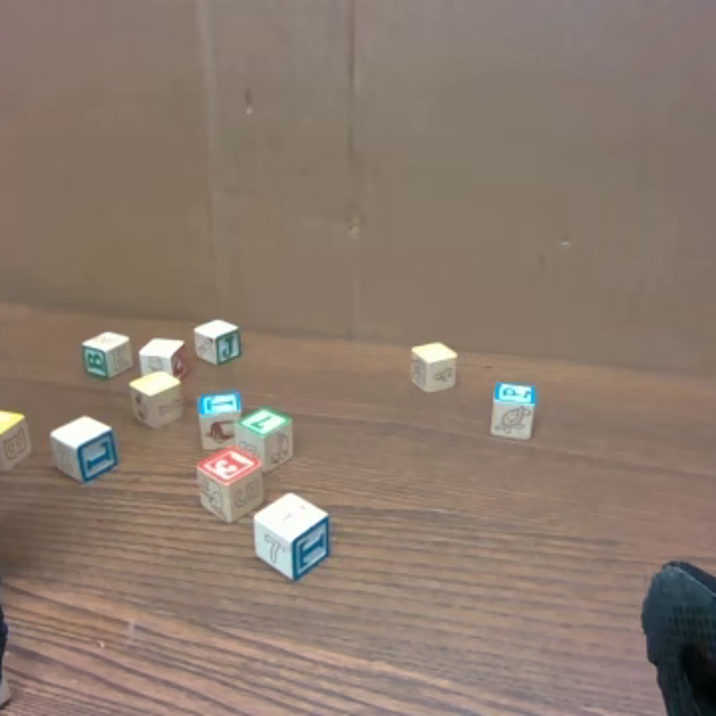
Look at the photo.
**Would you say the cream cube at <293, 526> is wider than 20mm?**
yes

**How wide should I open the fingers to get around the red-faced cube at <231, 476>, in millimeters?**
42

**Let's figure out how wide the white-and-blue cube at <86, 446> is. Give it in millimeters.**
43

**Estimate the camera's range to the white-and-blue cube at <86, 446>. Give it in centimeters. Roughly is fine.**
43

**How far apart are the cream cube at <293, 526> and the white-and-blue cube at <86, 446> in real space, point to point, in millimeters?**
169

